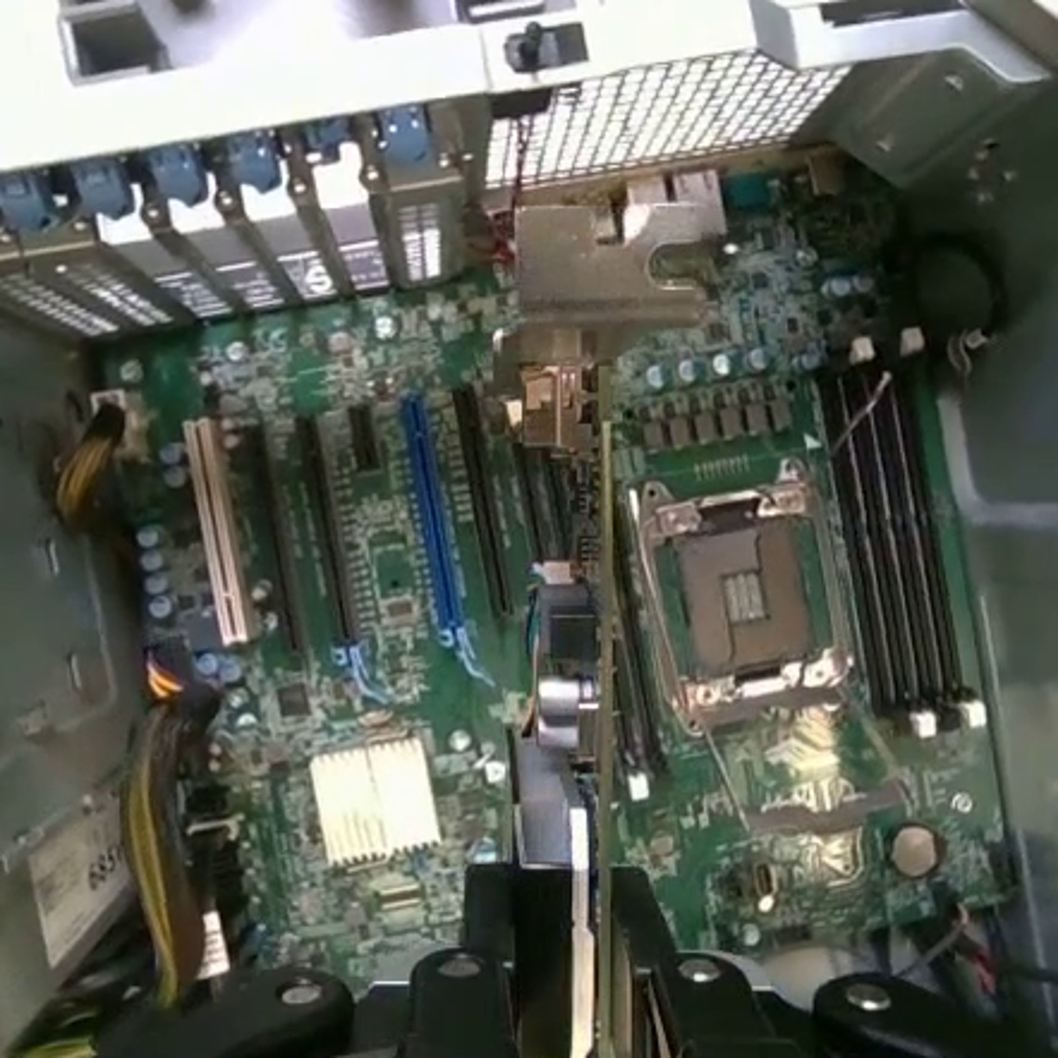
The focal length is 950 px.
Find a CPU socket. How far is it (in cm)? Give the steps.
Pixel: (748, 649)
Opposite edges: (724, 494), (761, 711)
Apparent span = √((761 − 724)² + (711 − 494)²) = 220 px
True span ≈ 8.6 cm
Distance = focal length × true span ÷ apparent span = 950 × 8.6 ÷ 220 = 37.1 cm
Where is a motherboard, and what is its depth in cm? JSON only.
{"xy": [343, 518], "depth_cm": 36.8}
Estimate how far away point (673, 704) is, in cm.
37.1
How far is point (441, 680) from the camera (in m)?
0.369
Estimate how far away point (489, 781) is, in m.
0.368
